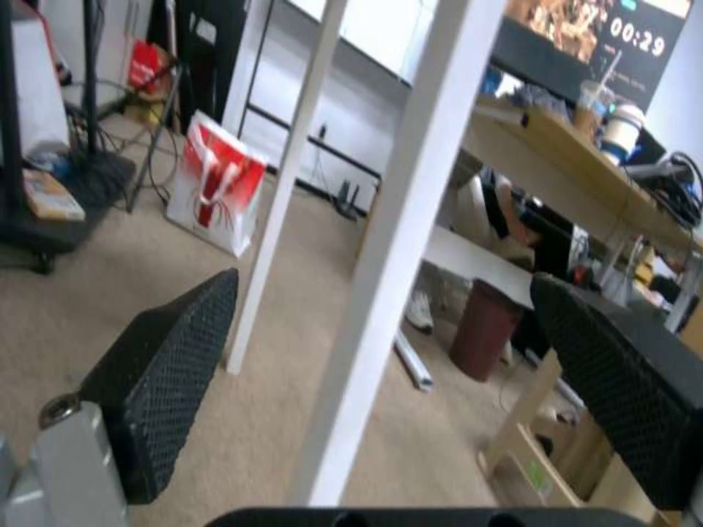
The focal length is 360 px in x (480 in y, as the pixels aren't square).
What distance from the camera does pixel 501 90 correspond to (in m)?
1.286

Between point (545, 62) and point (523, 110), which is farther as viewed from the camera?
point (545, 62)

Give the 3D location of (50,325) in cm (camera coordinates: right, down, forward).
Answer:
(-62.2, 9.2, 72.5)

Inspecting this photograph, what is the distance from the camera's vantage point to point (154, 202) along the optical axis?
142.2 centimetres

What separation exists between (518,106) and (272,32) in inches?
85.53

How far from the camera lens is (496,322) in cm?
148.3

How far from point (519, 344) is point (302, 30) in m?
2.253

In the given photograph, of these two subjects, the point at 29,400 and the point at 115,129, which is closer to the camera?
the point at 29,400

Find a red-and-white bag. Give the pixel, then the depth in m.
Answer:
(217, 184), 1.298 m

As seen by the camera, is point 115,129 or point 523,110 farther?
point 115,129

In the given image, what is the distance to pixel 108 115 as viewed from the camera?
190.9 centimetres

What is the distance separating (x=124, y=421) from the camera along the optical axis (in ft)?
0.223

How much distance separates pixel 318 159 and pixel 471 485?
8.048ft

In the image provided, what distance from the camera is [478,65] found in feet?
0.870

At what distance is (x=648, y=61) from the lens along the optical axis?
3.924 ft

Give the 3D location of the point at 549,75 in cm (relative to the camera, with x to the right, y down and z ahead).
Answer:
(67.0, -48.7, 120.7)

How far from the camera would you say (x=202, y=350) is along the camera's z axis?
9.9cm

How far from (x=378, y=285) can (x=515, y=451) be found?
83.9 cm
